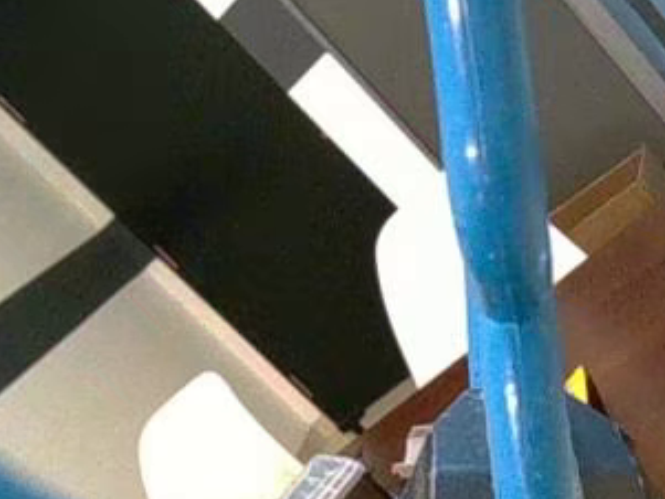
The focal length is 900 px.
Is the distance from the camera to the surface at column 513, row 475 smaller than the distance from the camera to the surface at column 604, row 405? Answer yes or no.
Yes.
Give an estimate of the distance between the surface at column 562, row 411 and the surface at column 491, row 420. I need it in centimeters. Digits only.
0.5
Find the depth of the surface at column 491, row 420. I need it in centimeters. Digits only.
6.4
